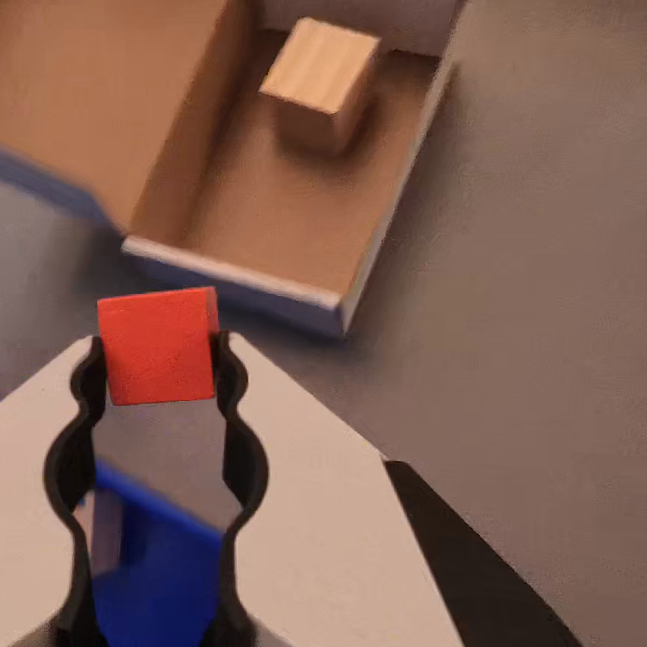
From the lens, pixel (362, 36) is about 31.1 centimeters away.
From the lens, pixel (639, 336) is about 30.8 centimeters away.
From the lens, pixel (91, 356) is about 11.4 centimeters away.
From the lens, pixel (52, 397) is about 10.0 centimeters away.
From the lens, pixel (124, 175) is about 28.0 centimeters away.
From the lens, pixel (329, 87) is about 30.5 centimeters away.
